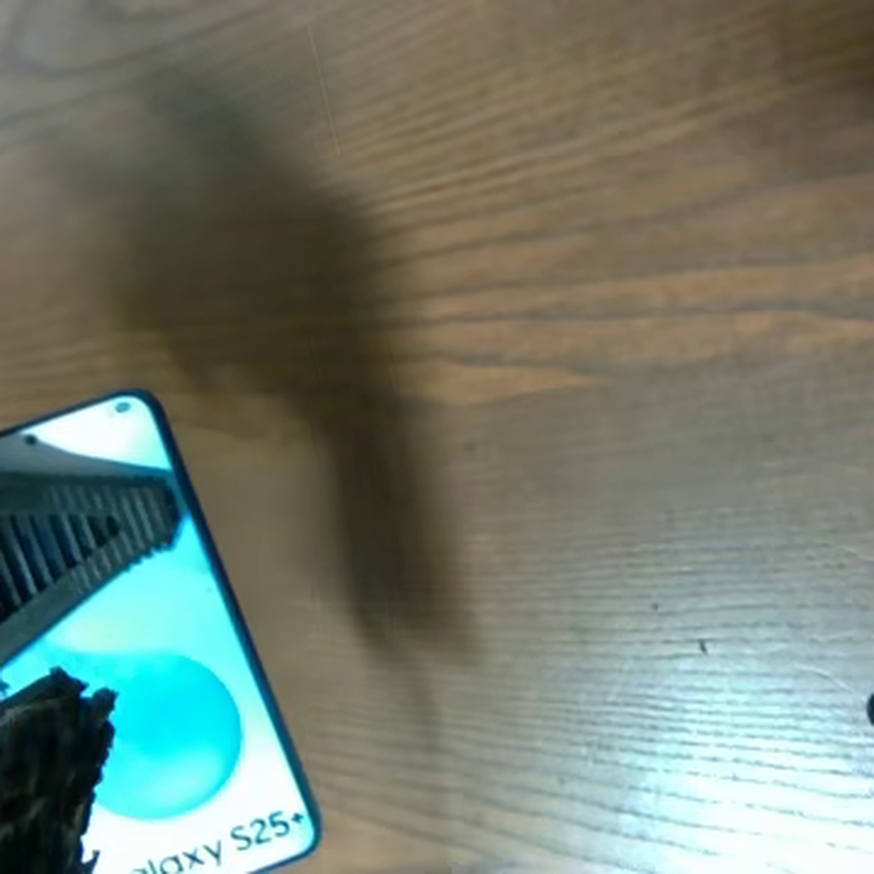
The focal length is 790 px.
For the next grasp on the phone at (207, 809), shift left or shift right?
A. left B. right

A

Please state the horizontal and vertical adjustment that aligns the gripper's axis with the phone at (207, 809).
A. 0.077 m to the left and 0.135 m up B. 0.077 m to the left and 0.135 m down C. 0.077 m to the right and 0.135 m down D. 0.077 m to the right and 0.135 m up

B

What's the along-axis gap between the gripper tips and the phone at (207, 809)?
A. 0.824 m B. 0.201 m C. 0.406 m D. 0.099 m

D

